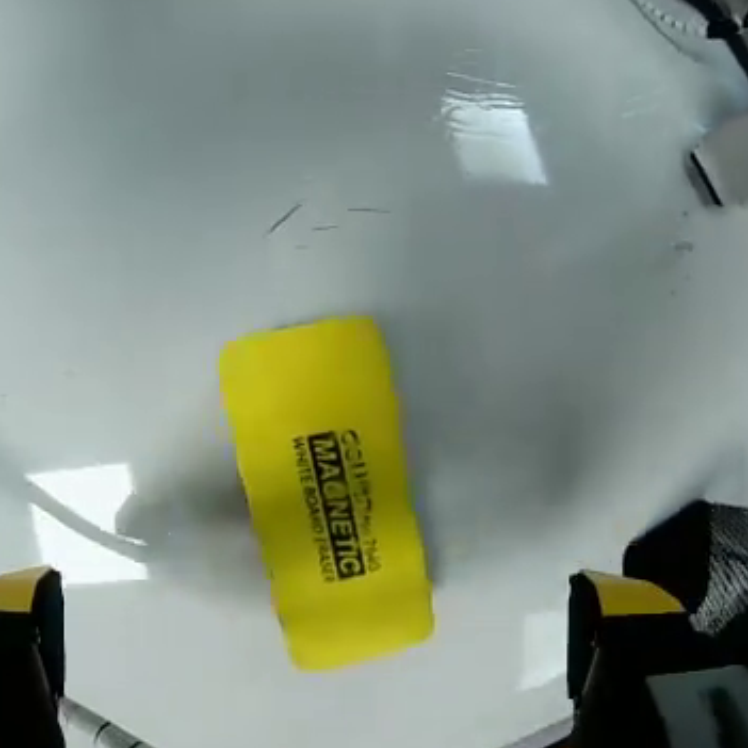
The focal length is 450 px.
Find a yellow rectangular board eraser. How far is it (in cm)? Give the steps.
Pixel: (307, 391)
Edges: (249, 510), (405, 476)
Size in the image = sqrt((405 - 249)**2 + (510 - 476)**2) = 160 px
True size ~ 4.6 cm
Depth = focal length * true size / size in the image = 450 * 4.6 / 160 = 12.9 cm
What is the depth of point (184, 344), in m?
0.150
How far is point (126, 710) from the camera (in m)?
0.138
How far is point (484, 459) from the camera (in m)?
0.161
